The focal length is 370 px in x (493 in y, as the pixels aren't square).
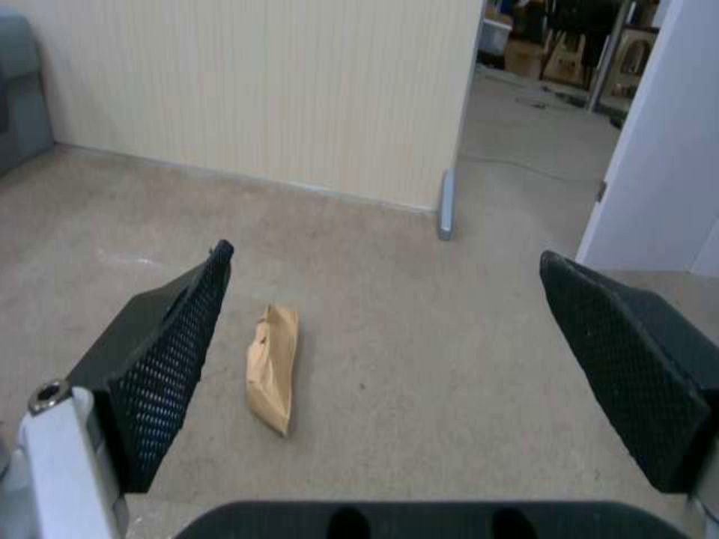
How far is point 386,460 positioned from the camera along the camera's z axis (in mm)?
554

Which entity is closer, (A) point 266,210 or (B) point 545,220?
(A) point 266,210

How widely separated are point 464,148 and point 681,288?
36.15 inches

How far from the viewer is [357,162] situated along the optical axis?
1.127m

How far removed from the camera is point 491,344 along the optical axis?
2.527ft

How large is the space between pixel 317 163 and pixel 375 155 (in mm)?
181

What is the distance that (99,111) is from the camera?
1085 mm

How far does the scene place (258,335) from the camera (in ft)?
2.144

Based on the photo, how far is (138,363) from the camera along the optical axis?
0.245 feet

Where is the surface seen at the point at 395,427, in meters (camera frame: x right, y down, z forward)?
(0.054, 0.190, 0.597)

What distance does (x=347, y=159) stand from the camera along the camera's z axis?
1126mm

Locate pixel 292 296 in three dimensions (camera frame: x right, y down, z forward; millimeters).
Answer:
(-150, 40, 795)

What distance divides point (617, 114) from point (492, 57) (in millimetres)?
1238

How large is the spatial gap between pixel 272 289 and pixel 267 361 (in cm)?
23.5

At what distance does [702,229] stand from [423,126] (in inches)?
32.63

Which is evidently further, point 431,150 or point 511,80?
point 511,80

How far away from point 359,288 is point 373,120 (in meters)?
0.432

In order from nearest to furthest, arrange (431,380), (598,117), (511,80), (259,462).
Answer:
(259,462) < (431,380) < (598,117) < (511,80)

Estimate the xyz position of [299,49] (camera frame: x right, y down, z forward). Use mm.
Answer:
(-171, -462, 1010)

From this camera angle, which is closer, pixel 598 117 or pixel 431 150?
pixel 431 150

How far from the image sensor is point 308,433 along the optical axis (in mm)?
568

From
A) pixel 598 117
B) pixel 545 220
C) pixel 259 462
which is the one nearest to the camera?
pixel 259 462

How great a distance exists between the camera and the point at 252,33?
3.273ft
